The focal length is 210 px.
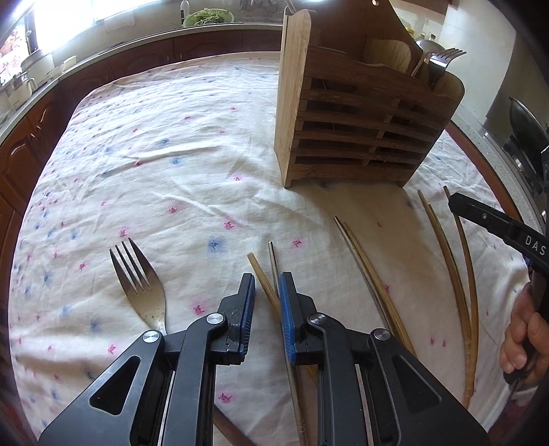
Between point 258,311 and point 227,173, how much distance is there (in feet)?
0.37

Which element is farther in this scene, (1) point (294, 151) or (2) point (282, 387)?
(1) point (294, 151)

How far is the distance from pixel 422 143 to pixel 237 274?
0.19 m

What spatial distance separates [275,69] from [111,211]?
36.9 centimetres

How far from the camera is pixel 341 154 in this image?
14.6 cm

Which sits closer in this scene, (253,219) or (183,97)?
(253,219)

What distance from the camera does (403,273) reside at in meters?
0.14

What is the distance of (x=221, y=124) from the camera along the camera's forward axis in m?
0.21

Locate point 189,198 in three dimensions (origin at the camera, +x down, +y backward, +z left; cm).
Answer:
(-2.1, -15.8, 5.8)

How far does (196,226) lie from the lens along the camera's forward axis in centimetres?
14.5

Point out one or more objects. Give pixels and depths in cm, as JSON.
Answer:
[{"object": "slatted wooden utensil holder", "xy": [361, 131], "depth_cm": 13.0}, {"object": "flowered tablecloth", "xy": [165, 171], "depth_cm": 17.2}, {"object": "fork", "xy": [142, 288], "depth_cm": 11.8}]

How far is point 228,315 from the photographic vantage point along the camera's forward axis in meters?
0.08

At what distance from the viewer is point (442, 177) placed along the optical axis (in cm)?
21.2

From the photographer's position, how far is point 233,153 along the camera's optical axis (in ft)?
0.62

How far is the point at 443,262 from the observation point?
14.6 cm

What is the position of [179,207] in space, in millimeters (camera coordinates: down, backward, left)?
(-14, -153, 65)

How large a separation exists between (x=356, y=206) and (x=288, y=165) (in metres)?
0.07

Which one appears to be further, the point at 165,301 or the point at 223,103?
the point at 223,103
